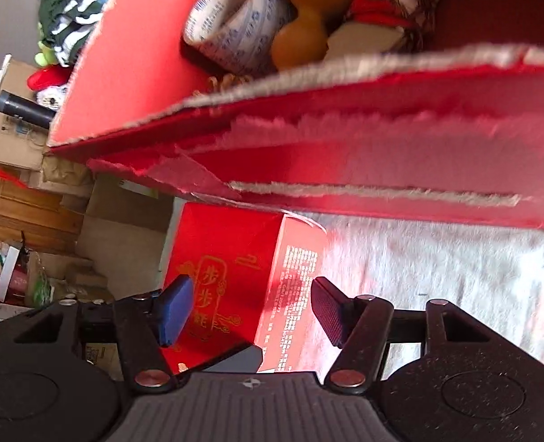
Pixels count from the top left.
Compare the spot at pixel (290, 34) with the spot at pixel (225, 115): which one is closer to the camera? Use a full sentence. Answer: Between the spot at pixel (290, 34) and the spot at pixel (225, 115), the lens is nearest to the spot at pixel (225, 115).
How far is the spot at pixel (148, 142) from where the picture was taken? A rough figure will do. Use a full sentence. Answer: The spot at pixel (148, 142) has a depth from the camera of 4 inches.
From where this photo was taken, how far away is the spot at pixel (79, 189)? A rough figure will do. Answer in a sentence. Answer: The distance between the camera and the spot at pixel (79, 189) comes out to 43 inches.
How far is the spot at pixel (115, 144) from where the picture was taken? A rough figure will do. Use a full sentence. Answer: The estimated depth of the spot at pixel (115, 144) from the camera is 5 inches.
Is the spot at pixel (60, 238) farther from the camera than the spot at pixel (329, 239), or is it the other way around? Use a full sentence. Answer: Between the spot at pixel (60, 238) and the spot at pixel (329, 239), the object deeper in the scene is the spot at pixel (60, 238).
